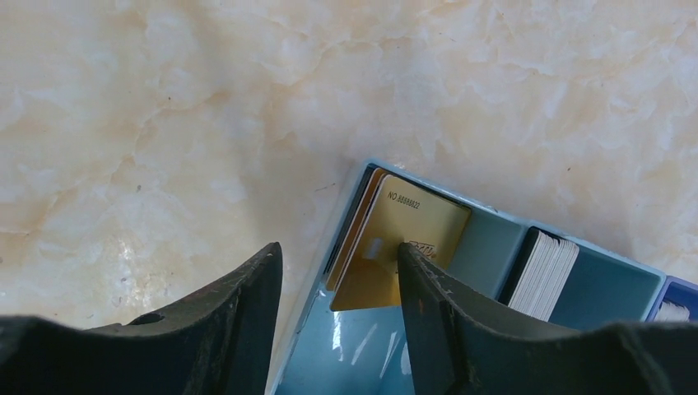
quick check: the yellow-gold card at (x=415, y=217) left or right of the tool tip Right.
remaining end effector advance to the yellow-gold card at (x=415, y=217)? 8 mm.
